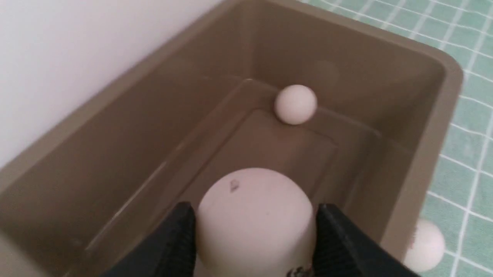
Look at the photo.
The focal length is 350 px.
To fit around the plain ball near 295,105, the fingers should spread 4.2cm.
